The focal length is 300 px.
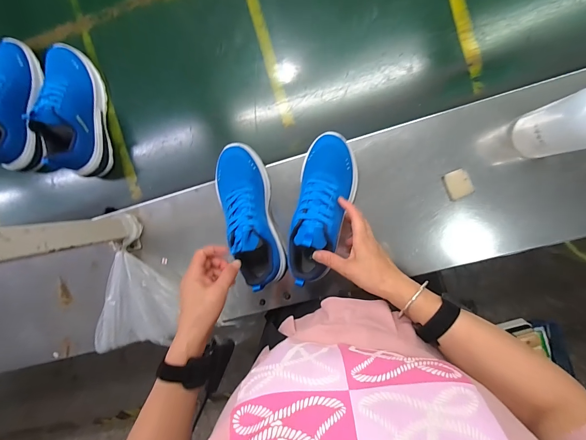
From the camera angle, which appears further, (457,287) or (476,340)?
(457,287)

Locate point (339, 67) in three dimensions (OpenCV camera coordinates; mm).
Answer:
(86, -286, 563)

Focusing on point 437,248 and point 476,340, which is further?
point 437,248

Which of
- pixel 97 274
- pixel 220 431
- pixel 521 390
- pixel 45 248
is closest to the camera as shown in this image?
pixel 220 431

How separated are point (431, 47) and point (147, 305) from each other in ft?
2.373

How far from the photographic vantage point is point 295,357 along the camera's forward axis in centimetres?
28.5

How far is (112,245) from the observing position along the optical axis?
585mm

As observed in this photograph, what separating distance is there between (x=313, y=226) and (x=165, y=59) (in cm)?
45.6

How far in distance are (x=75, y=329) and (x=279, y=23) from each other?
74.3cm

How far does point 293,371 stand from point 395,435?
3.57 inches

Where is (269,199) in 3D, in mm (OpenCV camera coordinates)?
(-43, -39, 556)

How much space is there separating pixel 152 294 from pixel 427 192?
550 millimetres

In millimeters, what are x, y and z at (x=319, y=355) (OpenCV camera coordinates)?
(25, 130, 288)

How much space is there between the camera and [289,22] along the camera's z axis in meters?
0.569

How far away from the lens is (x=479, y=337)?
0.344 m

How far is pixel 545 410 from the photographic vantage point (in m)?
0.295

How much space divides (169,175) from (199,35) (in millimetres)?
274

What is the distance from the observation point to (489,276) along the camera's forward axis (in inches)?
47.77

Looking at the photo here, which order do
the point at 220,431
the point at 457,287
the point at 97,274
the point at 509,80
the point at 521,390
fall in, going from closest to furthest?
the point at 220,431 < the point at 521,390 < the point at 509,80 < the point at 97,274 < the point at 457,287

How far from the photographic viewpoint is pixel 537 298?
1204 mm

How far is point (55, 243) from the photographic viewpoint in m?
0.419

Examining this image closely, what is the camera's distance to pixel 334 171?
19.19 inches

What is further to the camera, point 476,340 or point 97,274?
point 97,274
